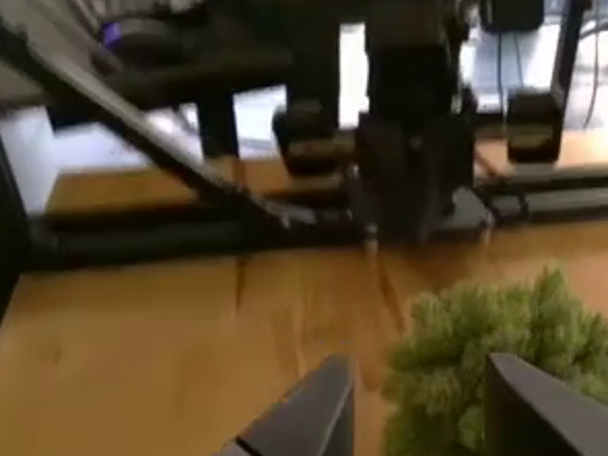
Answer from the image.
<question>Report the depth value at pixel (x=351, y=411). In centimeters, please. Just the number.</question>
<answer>9.0</answer>
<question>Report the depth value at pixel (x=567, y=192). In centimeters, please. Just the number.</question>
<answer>64.7</answer>
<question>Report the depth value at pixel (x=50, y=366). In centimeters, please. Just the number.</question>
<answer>50.1</answer>
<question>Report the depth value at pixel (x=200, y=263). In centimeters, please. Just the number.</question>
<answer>59.5</answer>
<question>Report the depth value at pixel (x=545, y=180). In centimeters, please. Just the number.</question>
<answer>65.9</answer>
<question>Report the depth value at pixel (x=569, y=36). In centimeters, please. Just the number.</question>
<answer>249.4</answer>
